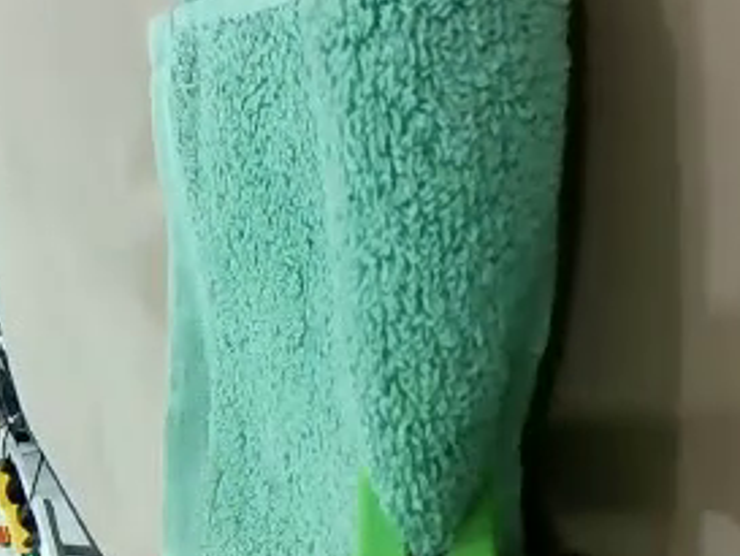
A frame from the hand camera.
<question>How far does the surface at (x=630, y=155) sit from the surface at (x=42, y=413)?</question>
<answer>63.9 centimetres</answer>
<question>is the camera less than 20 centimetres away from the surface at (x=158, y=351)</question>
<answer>no</answer>
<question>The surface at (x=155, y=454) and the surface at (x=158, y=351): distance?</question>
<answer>7.2 centimetres</answer>
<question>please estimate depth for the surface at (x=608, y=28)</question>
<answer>14.1 centimetres</answer>
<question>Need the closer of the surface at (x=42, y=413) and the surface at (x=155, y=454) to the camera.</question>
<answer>the surface at (x=155, y=454)</answer>
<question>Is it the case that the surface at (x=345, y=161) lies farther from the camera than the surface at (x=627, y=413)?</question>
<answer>no</answer>
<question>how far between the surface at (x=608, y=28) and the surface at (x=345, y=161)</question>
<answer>4.8 centimetres</answer>
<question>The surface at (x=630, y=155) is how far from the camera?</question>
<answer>14.4 centimetres</answer>
